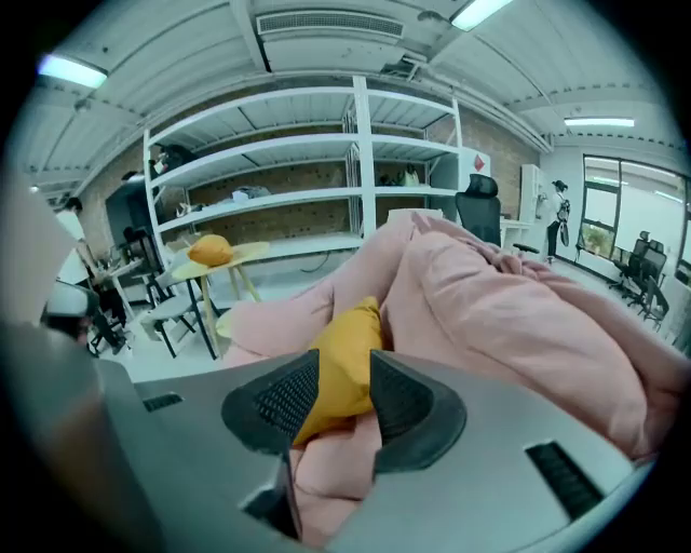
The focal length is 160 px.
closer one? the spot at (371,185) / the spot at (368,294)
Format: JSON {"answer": "spot at (368,294)"}
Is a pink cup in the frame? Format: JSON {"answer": false}
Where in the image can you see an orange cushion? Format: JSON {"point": [352, 324]}
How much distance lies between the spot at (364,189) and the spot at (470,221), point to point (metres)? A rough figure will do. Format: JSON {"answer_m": 0.9}
